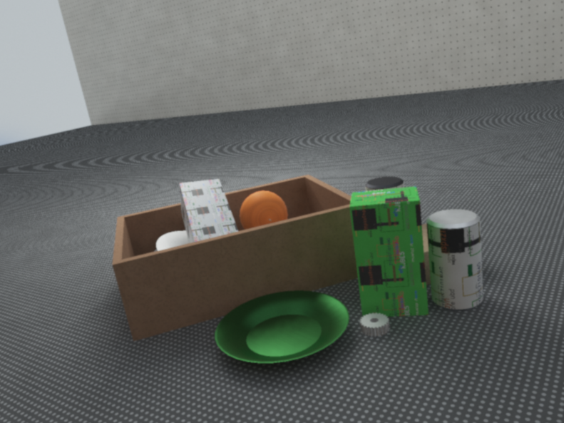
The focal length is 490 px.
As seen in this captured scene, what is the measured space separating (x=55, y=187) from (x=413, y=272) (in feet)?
5.748

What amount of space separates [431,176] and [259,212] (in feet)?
2.161

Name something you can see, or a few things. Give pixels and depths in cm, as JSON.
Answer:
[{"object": "plate", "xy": [282, 326], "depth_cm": 66.6}, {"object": "gear", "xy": [374, 324], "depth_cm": 61.7}, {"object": "box", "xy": [389, 252], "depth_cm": 62.5}, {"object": "can", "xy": [455, 259], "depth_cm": 61.6}]

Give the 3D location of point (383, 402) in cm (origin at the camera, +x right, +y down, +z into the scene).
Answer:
(10.4, 19.6, 49.9)

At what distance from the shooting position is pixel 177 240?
872mm

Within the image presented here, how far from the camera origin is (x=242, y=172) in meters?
1.709

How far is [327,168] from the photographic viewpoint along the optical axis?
1.558 meters

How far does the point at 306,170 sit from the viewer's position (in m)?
1.576

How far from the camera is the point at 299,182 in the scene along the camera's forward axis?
0.978 metres

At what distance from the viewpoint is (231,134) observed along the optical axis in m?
2.757

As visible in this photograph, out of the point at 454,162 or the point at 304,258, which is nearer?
the point at 304,258

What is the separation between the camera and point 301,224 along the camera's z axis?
0.729 m

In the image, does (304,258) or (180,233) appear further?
(180,233)

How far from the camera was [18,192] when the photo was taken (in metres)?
2.009

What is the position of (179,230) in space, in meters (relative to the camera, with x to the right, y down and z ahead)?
(-0.196, 0.035, 0.931)

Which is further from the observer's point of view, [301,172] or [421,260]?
[301,172]

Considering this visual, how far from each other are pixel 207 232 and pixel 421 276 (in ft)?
1.072

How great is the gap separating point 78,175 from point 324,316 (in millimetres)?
1862
